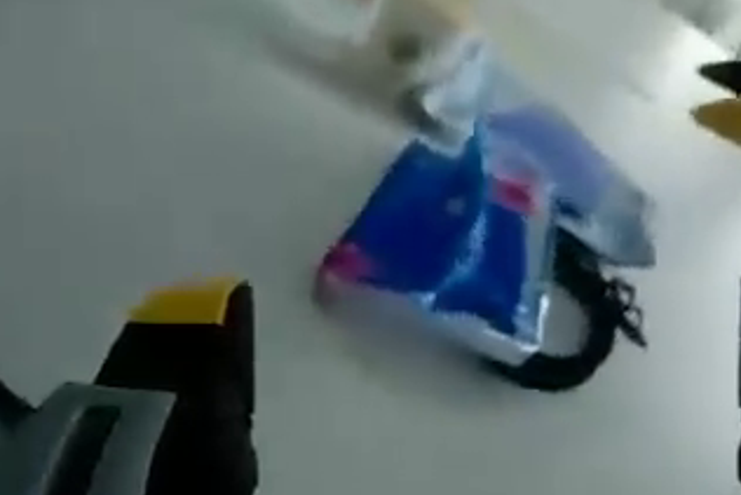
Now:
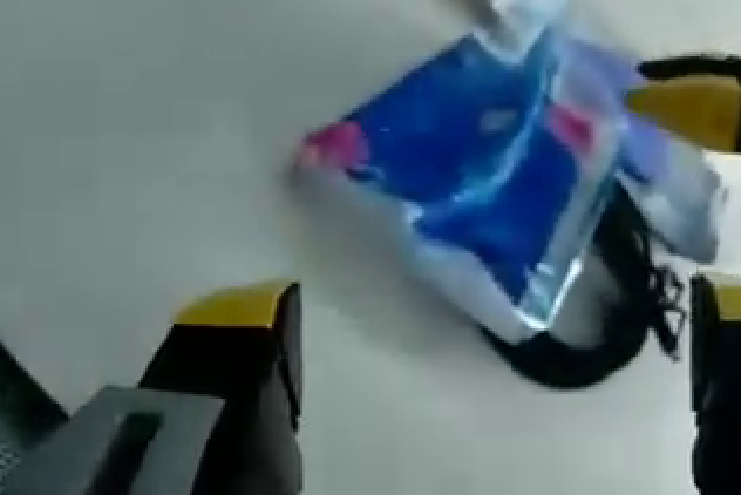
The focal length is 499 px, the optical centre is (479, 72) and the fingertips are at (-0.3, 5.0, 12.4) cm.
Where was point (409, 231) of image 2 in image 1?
[426, 313]
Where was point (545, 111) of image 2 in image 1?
[491, 187]
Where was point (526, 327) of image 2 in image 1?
[523, 352]
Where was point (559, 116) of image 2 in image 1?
[502, 188]
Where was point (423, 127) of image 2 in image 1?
[404, 229]
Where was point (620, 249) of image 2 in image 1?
[576, 276]
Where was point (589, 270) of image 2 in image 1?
[556, 298]
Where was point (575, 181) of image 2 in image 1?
[527, 236]
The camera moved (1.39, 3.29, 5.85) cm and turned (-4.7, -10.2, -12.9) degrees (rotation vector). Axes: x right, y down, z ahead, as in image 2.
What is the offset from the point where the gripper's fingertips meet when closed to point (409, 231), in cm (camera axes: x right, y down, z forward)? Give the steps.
In image 1: (426, 313)
Lens distortion: too large to triangulate
Depth ≈ 14.4 cm
Right of the camera ≈ -2.1 cm
Down from the camera ≈ 4.8 cm
From the fingertips = (right, down, depth) - fingertips = (-2.1, 4.8, 14.4) - (-0.3, 5.0, 12.4) = (-1.8, -0.2, 2.0) cm
Would the fingertips close on that exact spot? no
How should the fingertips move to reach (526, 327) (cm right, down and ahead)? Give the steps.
In image 1: (523, 352)
Lens distortion: too large to triangulate
Depth ≈ 14.9 cm
Right of the camera ≈ 1.5 cm
Down from the camera ≈ 8.4 cm
From the fingertips = (right, down, depth) - fingertips = (1.5, 8.4, 14.9) - (-0.3, 5.0, 12.4) = (1.8, 3.4, 2.5) cm
Would the fingertips close on that exact spot? no
